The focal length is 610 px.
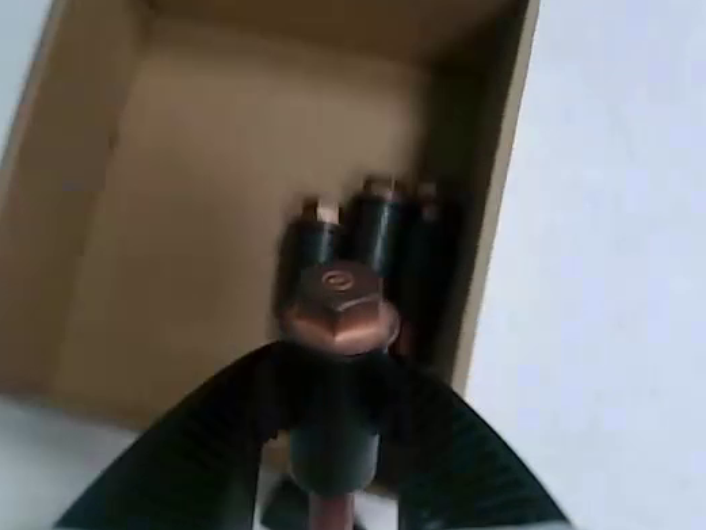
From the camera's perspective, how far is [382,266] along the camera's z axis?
222 mm

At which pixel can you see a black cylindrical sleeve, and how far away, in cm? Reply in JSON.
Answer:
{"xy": [334, 427], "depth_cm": 12.9}

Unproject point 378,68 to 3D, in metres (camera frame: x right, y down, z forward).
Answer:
(0.011, -0.083, 0.260)

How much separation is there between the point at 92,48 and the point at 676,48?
22.9 centimetres

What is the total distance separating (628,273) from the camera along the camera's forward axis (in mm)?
222

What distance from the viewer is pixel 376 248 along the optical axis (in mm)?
223

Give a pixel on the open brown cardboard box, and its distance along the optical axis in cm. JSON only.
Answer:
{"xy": [75, 197], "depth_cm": 24.4}

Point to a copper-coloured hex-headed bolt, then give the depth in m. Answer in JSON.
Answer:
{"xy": [340, 316], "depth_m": 0.117}

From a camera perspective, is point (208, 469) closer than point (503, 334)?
Yes

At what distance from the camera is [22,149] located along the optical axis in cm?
21.4

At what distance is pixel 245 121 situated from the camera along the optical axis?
26.3 centimetres

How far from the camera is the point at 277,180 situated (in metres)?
0.25

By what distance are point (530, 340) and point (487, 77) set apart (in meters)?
0.11

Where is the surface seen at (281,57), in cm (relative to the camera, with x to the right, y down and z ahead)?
(-3.1, -8.9, 26.6)

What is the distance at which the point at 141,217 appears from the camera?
0.839 feet

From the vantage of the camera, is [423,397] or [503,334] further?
[503,334]

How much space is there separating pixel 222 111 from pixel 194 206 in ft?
0.14

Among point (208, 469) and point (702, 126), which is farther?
point (702, 126)

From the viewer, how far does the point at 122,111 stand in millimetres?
268

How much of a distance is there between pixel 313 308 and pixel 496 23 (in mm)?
153
